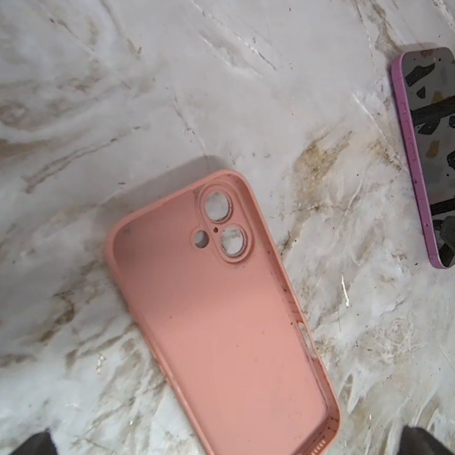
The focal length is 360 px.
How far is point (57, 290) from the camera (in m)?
0.14
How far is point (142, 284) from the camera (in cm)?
15.5
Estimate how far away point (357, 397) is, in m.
0.22
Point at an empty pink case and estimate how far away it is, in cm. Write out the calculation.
Location: (218, 336)
Edges: (167, 381), (302, 314)
Size in the image = √((302 - 167)² + (381 - 314)²) = 151 px
Physical size ≈ 7.8 cm
Depth = focal length · physical size / size in the image = 360 · 7.8 / 151 = 18.6 cm
